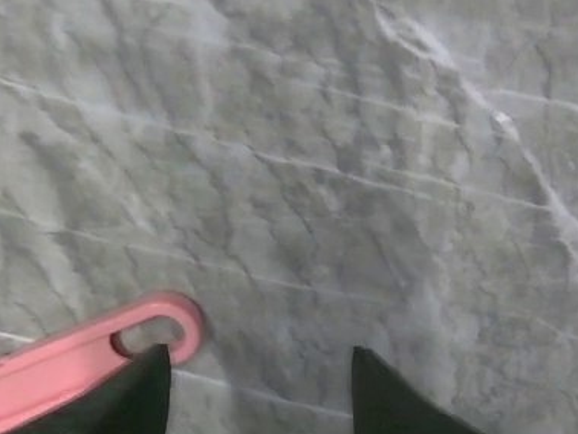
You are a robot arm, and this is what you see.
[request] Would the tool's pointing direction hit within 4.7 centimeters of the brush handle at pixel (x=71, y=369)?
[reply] nope
